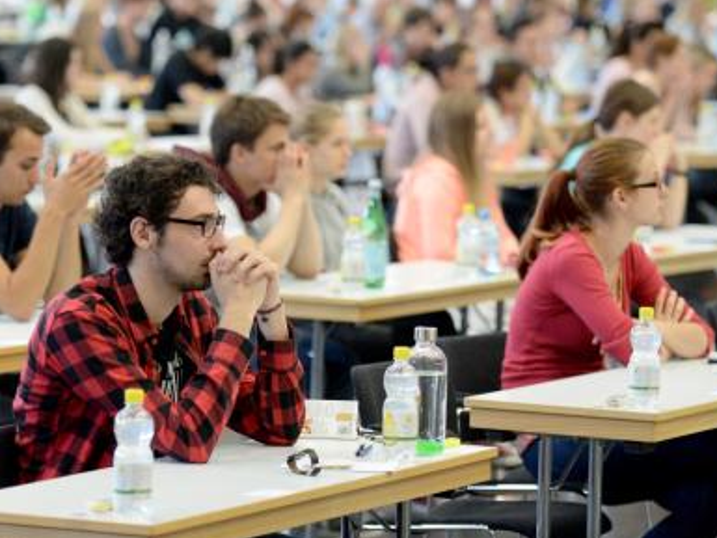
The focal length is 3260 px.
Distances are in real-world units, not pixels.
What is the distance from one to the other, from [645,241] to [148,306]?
5.34m

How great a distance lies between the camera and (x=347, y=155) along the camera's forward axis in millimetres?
10894

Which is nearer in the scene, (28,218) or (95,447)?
(95,447)

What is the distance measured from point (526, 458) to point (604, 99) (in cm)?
459

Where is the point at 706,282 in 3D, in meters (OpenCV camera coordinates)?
(1.35, 0.05, 12.66)

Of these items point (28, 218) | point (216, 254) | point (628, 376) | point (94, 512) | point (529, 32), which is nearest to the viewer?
point (94, 512)

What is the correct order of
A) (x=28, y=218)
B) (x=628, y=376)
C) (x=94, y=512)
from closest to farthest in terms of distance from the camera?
(x=94, y=512) < (x=628, y=376) < (x=28, y=218)

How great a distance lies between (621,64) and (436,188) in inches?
290

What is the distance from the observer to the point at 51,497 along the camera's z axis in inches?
218

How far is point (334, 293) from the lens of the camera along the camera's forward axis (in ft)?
31.3

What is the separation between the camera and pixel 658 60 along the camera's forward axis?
18.2 meters

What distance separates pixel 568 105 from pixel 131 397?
49.6 feet

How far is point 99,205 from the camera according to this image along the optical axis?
6.35 meters

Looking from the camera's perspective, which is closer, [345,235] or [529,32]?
[345,235]

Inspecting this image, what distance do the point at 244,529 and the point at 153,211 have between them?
933 mm

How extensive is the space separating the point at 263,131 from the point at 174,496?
13.8 ft

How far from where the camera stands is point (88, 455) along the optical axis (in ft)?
19.9

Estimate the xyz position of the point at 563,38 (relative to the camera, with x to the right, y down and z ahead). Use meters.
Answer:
(1.80, -2.03, 28.68)

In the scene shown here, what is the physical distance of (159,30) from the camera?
25808 millimetres

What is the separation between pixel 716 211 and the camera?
1695cm

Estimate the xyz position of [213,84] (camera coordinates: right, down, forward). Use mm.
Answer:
(-871, -1105, 19580)

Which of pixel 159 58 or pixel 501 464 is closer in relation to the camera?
pixel 501 464

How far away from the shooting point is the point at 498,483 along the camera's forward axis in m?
7.93
